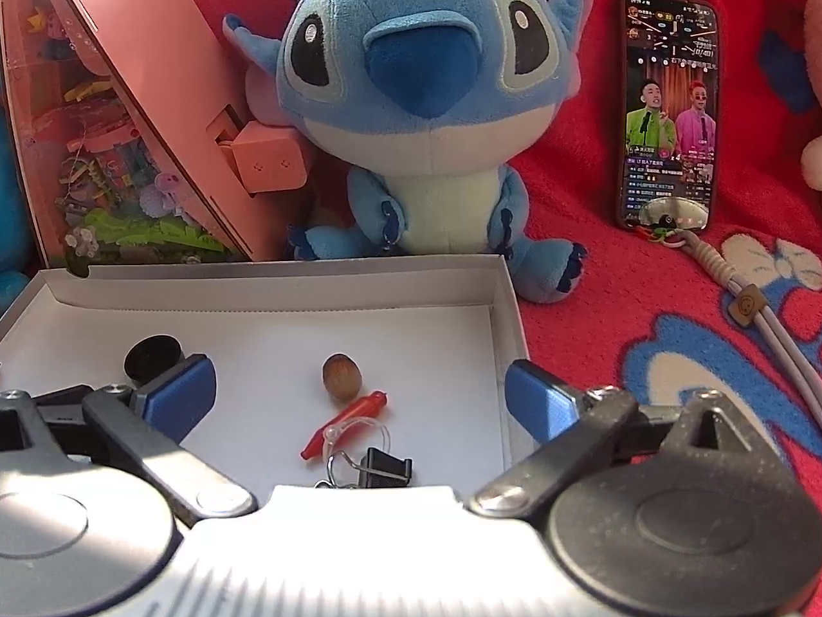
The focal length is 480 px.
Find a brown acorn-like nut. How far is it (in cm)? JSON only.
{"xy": [343, 379], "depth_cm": 20.6}
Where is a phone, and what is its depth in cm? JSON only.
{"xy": [672, 74], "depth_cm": 25.3}
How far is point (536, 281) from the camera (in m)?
0.24
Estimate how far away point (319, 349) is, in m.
0.23
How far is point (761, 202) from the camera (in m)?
0.25
